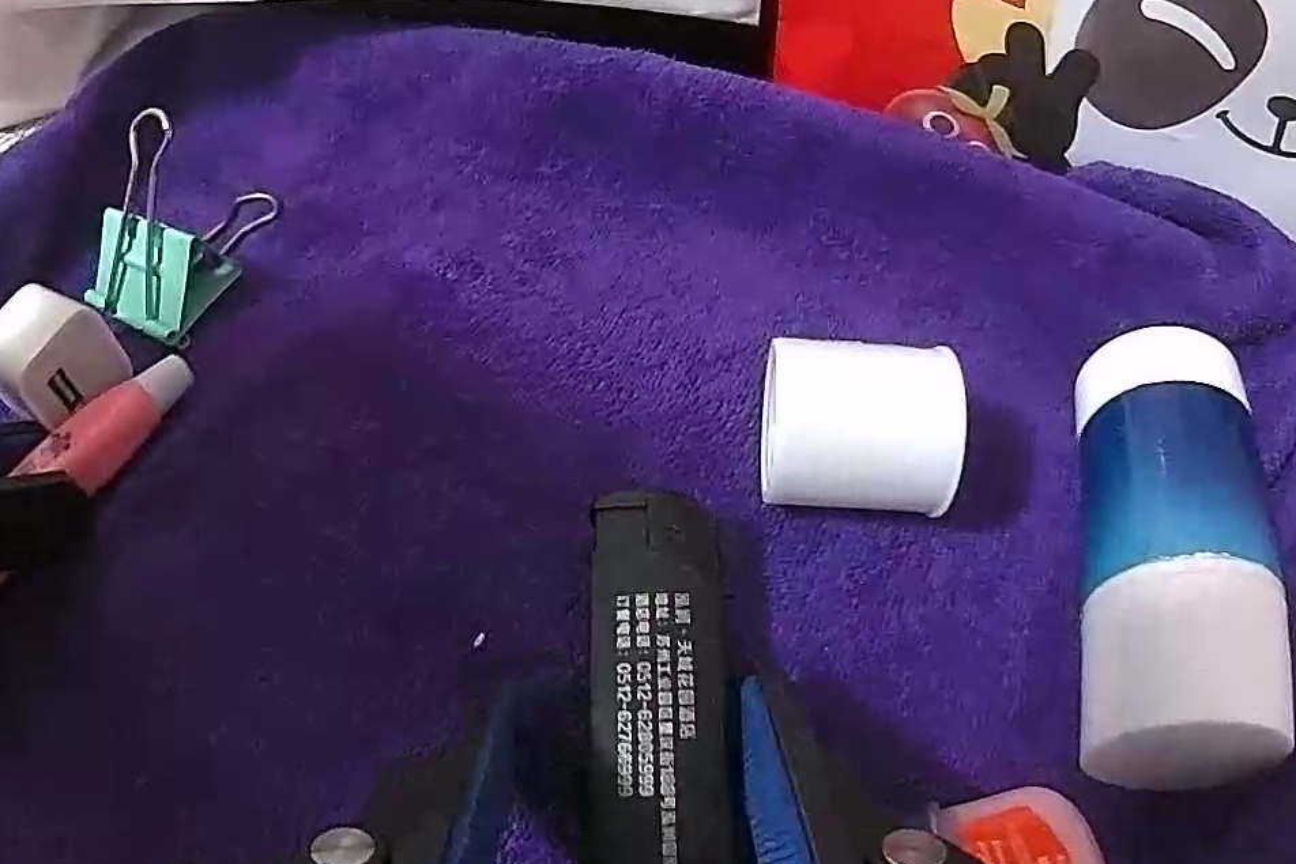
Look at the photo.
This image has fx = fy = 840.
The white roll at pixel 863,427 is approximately 3.3 centimeters in width.
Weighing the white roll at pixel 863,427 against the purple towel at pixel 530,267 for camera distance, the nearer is the white roll.
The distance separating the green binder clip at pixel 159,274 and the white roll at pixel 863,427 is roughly 15.9 centimeters.
